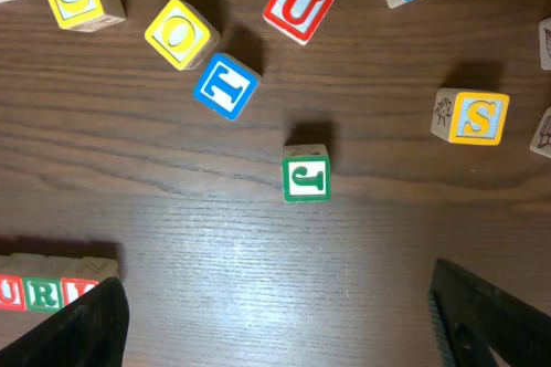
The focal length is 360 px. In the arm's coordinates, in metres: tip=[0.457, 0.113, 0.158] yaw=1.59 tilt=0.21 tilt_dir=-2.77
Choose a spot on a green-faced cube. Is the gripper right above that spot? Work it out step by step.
Green-faced cube: pixel (305, 161)
Spot straight below the gripper: (282, 172)
Error right in the picture ≈ 0.014 m
Error up in the picture ≈ 0.007 m
Picture right, in the arm's axes = (cos(yaw), sin(yaw)) = (cos(1.59), sin(1.59)) = (-0.019, 1.000)
Picture up, in the arm's axes = (-sin(yaw), cos(yaw)) = (-1.000, -0.019)
Move = error right · picture right + error up · picture up = 0.014 · (-0.019, 1.000) + 0.007 · (-1.000, -0.019) = (-0.007, 0.014) m
Target = tip + move = (0.457, 0.113) + (-0.007, 0.014) = (0.450, 0.127) m
Length of the move = √((-0.007)² + 0.014²) = 0.016 m
Lined up (within 0.02 m)? 0.016 < 0.02, so yes
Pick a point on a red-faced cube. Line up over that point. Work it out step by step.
Red-faced cube: pixel (299, 2)
Spot straight below the gripper: (282, 172)
Error right in the picture ≈ 0.009 m
Error up in the picture ≈ 0.098 m
Picture right, in the arm's axes = (cos(yaw), sin(yaw)) = (cos(1.59), sin(1.59)) = (-0.019, 1.000)
Picture up, in the arm's axes = (-sin(yaw), cos(yaw)) = (-1.000, -0.019)
Move = error right · picture right + error up · picture up = 0.009 · (-0.019, 1.000) + 0.098 · (-1.000, -0.019) = (-0.098, 0.007) m
Target = tip + move = (0.457, 0.113) + (-0.098, 0.007) = (0.359, 0.120) m
Length of the move = √((-0.098)² + 0.007²) = 0.098 m
Lined up before the move (within 0.02 m)? 0.098 ≥ 0.02, so no
